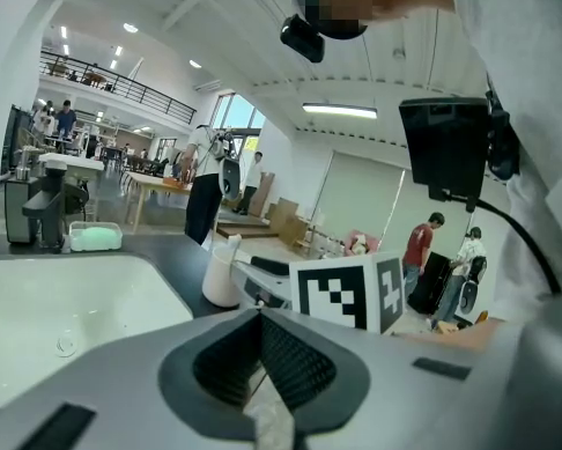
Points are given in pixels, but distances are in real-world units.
1. Kindly provide the distance between the point at [383, 248] and the point at [160, 73].
18.6 ft
2. So how far away from us is the point at [265, 127] in this picture?
12.9 ft
3. What is the depth value of the point at [383, 248]?
10.7 ft
4. The point at [338, 149] is how far from the camera?
11.6 ft
5. Estimate the camera's range to the point at [339, 194].
11.8 ft
6. Distance of the point at [339, 194] relative to the point at [265, 127]?
7.8 ft
7. Is the point at [394, 175] nearer the camera than the point at [393, 123], or is it the reverse?
the point at [393, 123]
8. If you stretched a string from the point at [394, 175] straight to the point at [338, 149], how long would it be?
4.1 ft
